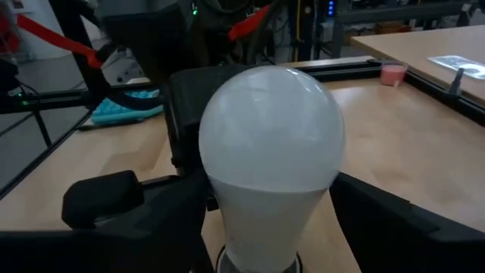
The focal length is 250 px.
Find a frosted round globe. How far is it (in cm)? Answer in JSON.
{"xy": [271, 136], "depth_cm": 8.1}
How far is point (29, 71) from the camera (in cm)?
375.0
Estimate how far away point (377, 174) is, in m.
0.313
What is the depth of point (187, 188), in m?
0.086
